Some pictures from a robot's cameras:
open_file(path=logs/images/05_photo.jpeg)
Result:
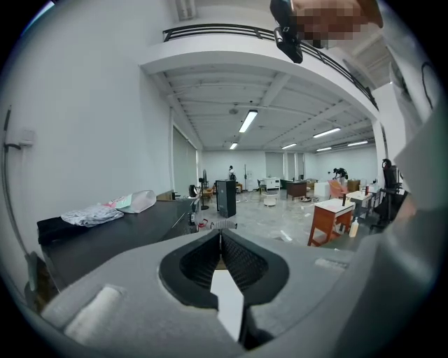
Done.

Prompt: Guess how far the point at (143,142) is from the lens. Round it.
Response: around 113 centimetres

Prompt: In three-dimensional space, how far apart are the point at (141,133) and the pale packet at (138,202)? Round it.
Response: around 113 centimetres

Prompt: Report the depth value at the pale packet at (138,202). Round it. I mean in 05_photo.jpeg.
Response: around 39 centimetres

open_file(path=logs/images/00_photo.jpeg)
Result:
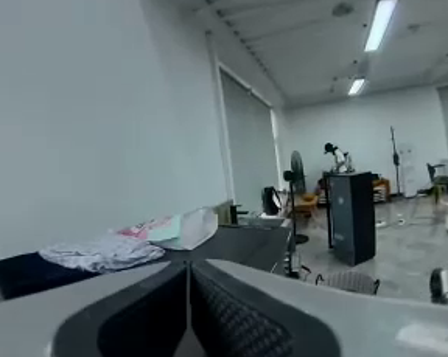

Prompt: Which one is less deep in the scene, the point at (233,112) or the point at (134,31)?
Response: the point at (134,31)

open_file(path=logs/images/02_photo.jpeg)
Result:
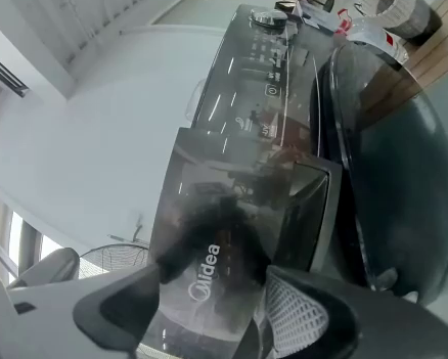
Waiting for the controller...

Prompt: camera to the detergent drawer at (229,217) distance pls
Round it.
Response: around 10 centimetres

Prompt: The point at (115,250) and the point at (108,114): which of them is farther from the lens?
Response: the point at (108,114)

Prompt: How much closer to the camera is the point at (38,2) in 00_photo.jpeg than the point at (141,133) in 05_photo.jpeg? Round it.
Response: 47 centimetres

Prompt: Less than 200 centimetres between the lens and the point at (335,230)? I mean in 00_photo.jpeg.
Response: nope

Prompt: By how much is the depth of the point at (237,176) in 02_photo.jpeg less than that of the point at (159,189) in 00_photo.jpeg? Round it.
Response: 122 centimetres

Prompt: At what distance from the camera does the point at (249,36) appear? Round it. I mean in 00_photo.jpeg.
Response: around 266 centimetres

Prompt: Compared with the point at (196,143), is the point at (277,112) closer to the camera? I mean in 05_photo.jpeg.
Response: yep

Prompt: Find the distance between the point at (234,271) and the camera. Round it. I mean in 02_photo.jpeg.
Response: around 9 centimetres

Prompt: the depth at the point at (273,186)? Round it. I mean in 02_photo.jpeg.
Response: around 10 centimetres

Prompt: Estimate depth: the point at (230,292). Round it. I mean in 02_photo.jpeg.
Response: around 9 centimetres

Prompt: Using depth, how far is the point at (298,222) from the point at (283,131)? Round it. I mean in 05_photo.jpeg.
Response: around 348 centimetres

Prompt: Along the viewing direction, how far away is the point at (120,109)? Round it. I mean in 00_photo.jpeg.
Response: around 106 centimetres

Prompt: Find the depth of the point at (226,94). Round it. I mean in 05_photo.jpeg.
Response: around 189 centimetres

